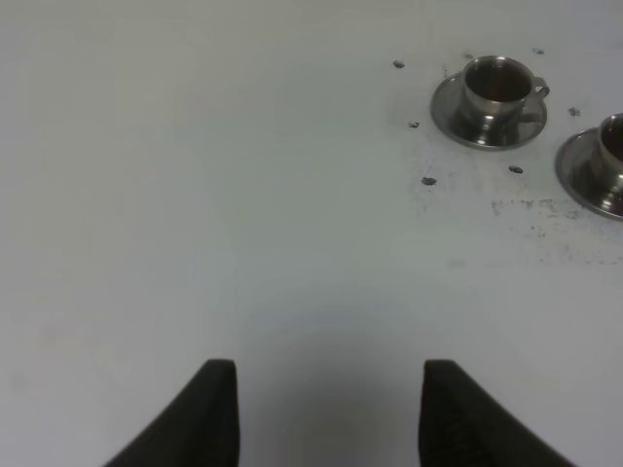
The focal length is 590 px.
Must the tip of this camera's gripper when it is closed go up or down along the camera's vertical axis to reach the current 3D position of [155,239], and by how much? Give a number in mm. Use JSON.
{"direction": "up", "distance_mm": 28}

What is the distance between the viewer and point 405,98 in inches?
20.69

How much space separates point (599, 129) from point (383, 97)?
17.7cm

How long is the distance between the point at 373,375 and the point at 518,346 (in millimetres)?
100

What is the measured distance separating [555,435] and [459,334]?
0.082 m

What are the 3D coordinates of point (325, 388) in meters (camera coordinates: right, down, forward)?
(0.006, 0.097, 0.379)

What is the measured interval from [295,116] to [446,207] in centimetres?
15.4

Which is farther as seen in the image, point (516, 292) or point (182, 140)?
point (182, 140)

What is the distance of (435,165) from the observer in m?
0.483

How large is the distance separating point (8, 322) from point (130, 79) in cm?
24.4

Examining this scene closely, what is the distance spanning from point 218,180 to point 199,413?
0.388 meters

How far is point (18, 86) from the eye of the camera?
52.9 centimetres

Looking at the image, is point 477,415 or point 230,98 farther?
point 230,98

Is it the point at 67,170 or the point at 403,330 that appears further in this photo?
the point at 67,170

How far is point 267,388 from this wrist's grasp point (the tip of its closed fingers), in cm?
26.5

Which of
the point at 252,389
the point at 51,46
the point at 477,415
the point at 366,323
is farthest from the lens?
the point at 51,46

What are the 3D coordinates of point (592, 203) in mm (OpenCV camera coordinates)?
(211, -26, 456)

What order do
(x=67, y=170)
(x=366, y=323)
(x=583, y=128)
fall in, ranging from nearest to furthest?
(x=366, y=323) < (x=67, y=170) < (x=583, y=128)

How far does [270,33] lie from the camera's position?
573 mm

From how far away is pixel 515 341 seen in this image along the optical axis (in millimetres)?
398

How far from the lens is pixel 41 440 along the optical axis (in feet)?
1.181

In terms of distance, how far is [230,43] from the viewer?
564mm

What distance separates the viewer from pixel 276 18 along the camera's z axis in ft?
1.919

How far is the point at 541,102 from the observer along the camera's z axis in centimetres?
51.4

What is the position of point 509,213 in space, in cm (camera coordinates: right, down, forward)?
(14.9, -1.8, 45.8)

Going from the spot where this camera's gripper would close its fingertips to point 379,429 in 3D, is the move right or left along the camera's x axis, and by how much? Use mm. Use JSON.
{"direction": "right", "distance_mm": 35}

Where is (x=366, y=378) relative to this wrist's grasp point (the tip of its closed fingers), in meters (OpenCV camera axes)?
(0.029, 0.062, 0.259)
